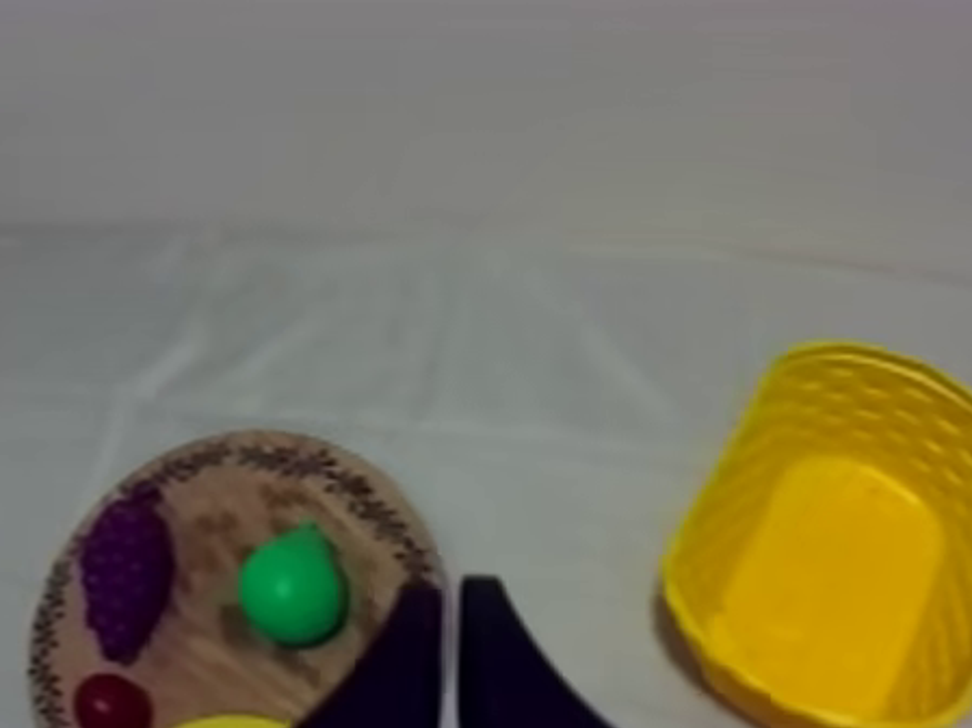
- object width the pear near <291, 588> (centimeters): 6
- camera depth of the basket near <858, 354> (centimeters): 45
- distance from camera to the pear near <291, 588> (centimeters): 48
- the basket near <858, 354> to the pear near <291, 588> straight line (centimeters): 36
